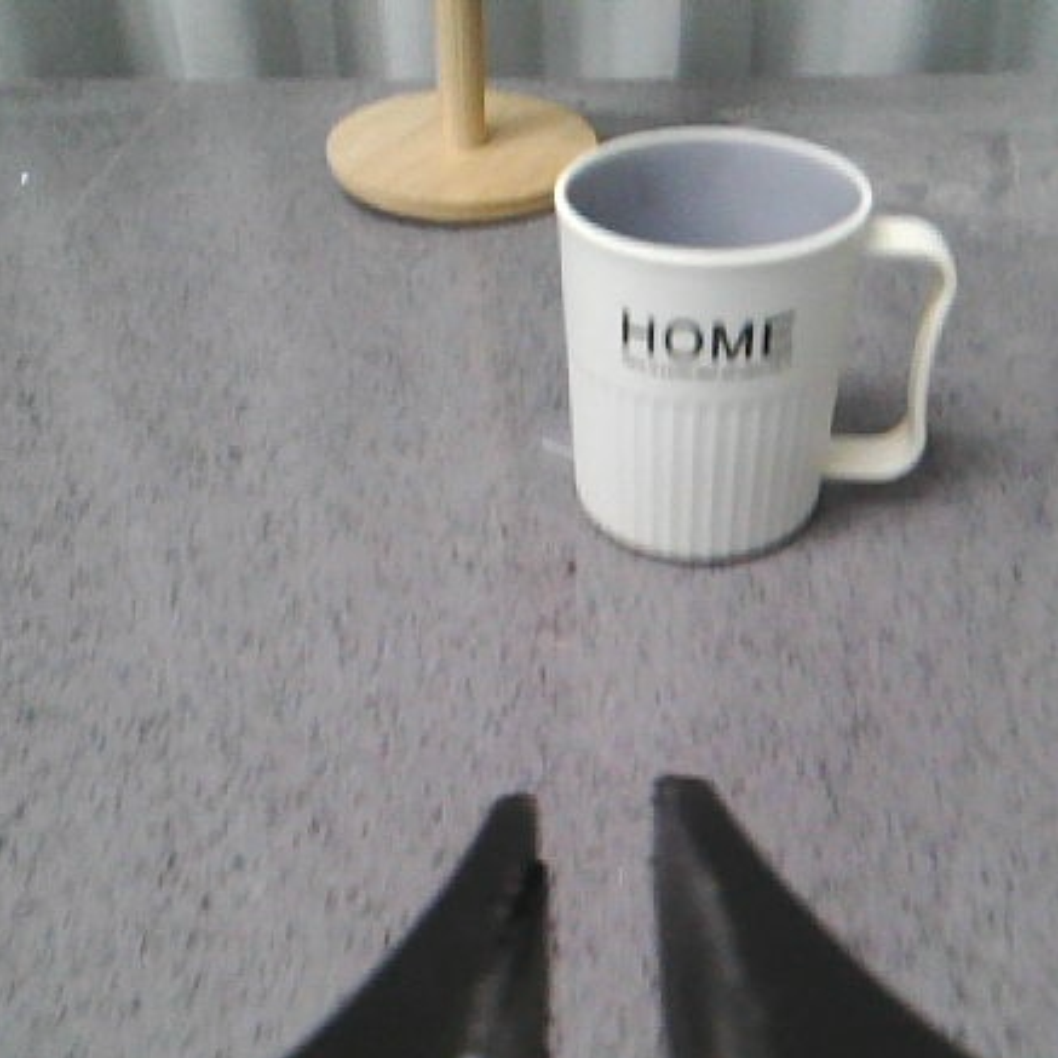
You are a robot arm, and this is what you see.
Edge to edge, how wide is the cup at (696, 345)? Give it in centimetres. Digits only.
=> 10.0
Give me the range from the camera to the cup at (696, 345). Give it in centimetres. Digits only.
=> 28.3
